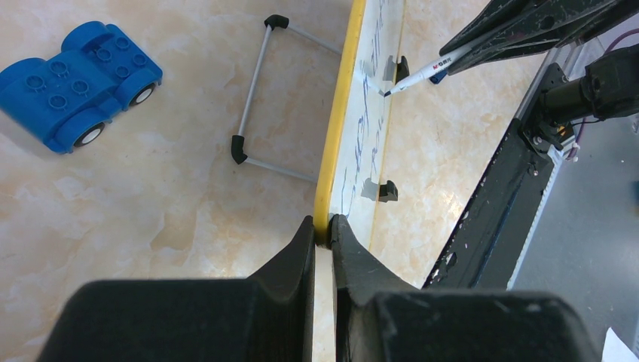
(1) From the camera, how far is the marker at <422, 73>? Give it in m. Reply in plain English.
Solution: The depth of the marker at <422, 73> is 0.269 m.
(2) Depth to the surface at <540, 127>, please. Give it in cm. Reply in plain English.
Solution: From the viewpoint of this photo, the surface at <540, 127> is 52.7 cm away.
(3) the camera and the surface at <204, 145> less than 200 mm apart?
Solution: no
